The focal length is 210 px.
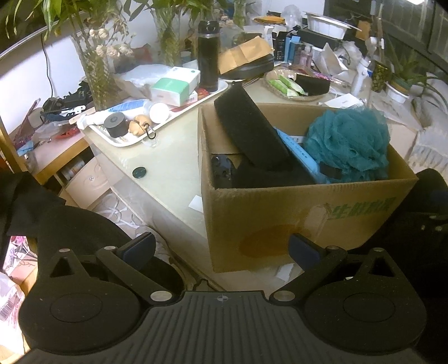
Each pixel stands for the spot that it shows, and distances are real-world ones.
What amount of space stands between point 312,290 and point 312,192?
0.114 meters

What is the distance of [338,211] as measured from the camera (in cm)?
19.1

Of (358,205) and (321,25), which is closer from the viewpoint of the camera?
(358,205)

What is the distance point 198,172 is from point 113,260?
13.32 inches

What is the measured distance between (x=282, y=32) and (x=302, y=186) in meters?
0.920

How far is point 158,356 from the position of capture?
0.035 metres

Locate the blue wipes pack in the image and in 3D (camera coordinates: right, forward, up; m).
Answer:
(299, 151), at (0.097, 0.243, 0.043)

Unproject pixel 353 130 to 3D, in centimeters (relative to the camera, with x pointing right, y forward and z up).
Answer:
(15.6, 20.5, 6.7)

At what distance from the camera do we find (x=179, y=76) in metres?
0.518

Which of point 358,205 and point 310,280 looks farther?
point 358,205

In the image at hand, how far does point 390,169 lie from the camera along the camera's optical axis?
0.221 meters

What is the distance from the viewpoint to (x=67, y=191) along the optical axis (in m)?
0.677

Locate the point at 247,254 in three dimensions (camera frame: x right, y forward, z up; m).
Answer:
(0.029, 0.227, -0.077)

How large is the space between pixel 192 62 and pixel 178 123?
49.9cm

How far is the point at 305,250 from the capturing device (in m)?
0.109

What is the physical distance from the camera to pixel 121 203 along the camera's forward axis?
856mm

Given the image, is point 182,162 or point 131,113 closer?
point 182,162

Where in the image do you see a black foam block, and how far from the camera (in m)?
(252, 129), 0.248 m

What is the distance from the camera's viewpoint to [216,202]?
6.45 inches
